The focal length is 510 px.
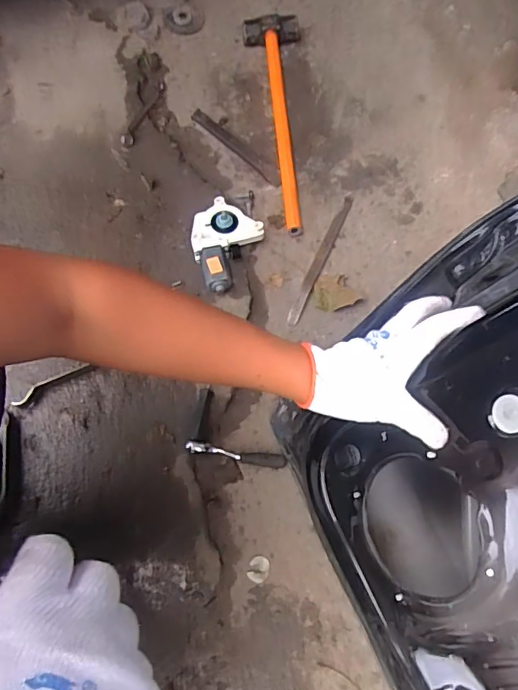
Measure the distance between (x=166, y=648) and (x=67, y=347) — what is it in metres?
0.461

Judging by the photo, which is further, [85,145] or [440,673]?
[85,145]

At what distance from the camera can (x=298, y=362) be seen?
0.457m

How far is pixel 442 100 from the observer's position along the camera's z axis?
0.933 metres

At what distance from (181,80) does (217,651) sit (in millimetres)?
959

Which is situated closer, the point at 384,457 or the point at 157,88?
the point at 384,457

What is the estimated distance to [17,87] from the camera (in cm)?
100.0

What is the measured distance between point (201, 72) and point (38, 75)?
31.1cm

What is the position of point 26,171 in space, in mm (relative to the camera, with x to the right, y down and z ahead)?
(-415, -304, 940)

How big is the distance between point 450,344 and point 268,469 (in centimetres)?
37.6

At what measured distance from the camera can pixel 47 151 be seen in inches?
37.45

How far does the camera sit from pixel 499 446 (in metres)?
0.427

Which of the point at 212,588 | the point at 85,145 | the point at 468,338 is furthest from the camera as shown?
the point at 85,145

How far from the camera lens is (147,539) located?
69.2 cm

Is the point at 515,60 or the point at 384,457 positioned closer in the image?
the point at 384,457

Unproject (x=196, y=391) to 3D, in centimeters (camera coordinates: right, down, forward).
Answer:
(-9.6, 7.5, 77.5)

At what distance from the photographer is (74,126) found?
37.92 inches

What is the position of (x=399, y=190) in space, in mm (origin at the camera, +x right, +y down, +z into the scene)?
(238, -257, 898)

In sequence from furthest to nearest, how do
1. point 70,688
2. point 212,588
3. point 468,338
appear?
point 212,588 > point 468,338 > point 70,688

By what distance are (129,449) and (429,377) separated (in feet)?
1.498

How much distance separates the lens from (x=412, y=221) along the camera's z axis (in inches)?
34.69

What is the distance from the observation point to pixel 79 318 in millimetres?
389

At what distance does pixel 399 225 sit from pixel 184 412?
0.475 m
